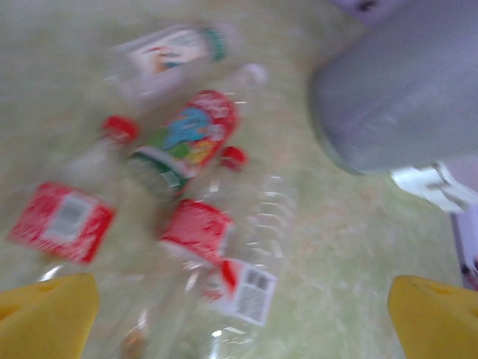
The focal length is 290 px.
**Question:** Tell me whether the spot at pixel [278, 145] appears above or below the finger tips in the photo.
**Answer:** above

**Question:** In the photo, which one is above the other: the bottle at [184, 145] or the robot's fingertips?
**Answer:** the bottle at [184, 145]

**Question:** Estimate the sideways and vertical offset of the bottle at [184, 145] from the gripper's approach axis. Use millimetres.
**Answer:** 55 millimetres left and 34 millimetres down

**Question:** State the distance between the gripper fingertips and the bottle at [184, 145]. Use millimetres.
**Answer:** 197 millimetres

